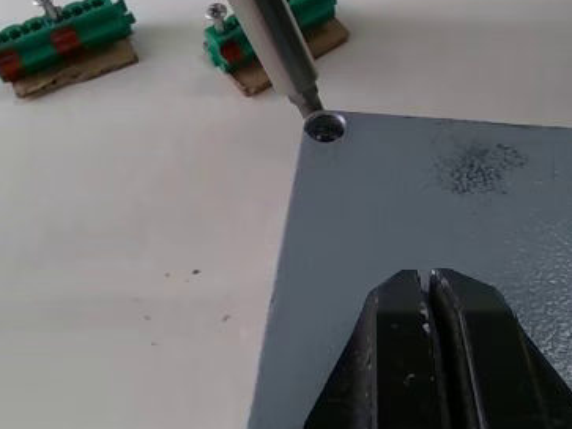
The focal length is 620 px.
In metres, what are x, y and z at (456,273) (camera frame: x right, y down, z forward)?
(0.027, 0.009, 0.096)

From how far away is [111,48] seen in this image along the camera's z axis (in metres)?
0.226

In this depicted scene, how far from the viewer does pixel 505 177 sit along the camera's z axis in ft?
0.374

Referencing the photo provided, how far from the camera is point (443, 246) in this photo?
0.352 ft

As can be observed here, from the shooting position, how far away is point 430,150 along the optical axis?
0.390 feet

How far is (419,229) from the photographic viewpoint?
0.360 ft

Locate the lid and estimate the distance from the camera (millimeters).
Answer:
[525,259], 104 millimeters

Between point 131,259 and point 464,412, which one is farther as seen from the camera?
point 131,259

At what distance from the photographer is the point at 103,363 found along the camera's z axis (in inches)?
6.44

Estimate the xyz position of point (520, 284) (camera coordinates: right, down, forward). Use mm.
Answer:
(40, 12, 102)

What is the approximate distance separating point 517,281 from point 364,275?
0.086 ft

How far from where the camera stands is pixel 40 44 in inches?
8.48

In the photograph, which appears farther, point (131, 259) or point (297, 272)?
point (131, 259)

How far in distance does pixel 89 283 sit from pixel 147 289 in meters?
0.017

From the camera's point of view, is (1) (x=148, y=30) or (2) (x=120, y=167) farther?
(1) (x=148, y=30)

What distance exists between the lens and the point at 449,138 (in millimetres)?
120

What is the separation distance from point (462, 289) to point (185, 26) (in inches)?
6.94
